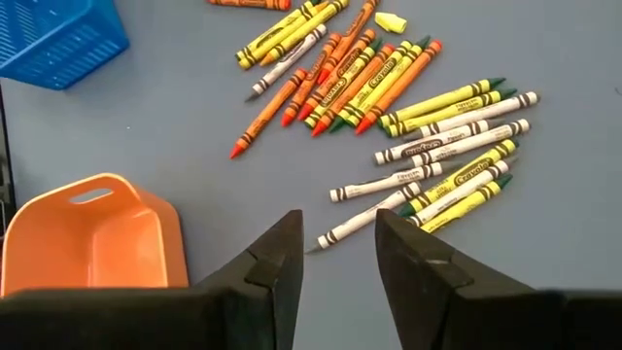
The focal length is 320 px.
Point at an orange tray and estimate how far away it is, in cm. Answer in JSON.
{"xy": [100, 242], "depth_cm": 25.9}
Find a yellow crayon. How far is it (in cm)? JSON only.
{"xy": [480, 101], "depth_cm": 21.9}
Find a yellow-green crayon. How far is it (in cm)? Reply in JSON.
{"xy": [365, 56], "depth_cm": 24.5}
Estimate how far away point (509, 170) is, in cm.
20.7
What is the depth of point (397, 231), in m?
0.09
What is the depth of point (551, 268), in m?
0.19
